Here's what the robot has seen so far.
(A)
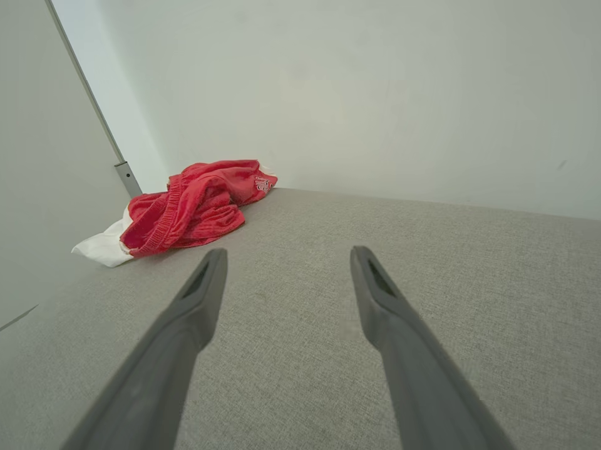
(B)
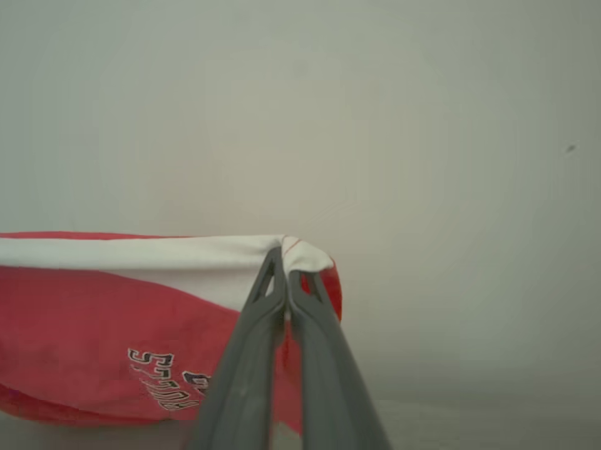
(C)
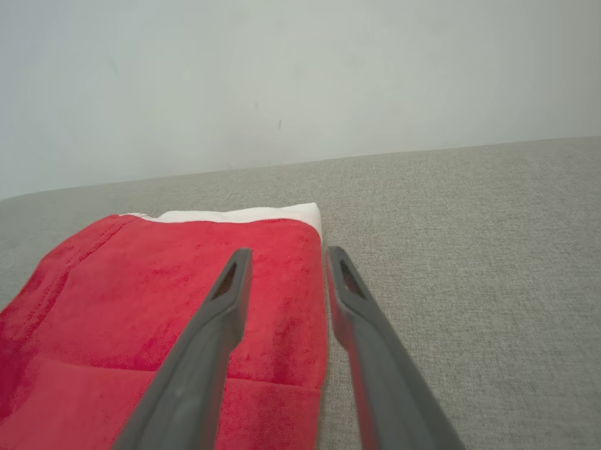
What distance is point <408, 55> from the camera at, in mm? 456 millimetres.
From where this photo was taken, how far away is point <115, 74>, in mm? 550 millimetres.
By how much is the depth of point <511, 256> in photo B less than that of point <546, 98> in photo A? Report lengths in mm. 97 millimetres.
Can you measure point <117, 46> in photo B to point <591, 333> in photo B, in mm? 666 millimetres.
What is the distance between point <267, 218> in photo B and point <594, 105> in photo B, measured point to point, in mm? 354 millimetres.
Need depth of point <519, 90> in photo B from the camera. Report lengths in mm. 297 millimetres.
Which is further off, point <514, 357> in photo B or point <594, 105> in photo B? Point <514, 357> in photo B.
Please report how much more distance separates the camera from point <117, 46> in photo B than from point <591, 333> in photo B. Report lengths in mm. 64 millimetres.
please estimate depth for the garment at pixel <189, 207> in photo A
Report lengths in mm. 411 millimetres.
